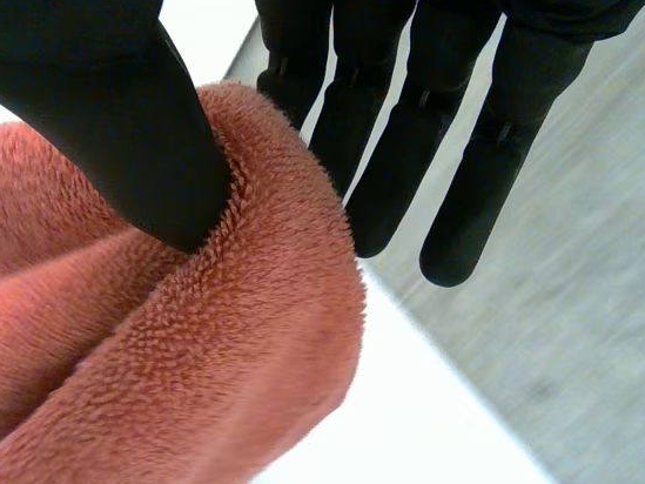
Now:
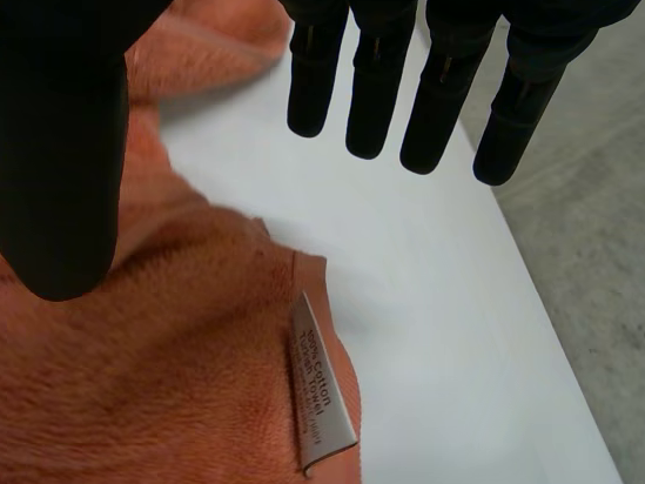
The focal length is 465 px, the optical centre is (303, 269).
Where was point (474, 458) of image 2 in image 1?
out of view
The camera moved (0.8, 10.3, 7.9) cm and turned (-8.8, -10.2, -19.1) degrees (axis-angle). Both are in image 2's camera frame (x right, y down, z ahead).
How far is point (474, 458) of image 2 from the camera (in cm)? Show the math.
Match in image 1: out of view, so can't triangulate
Depth ≈ 28.6 cm
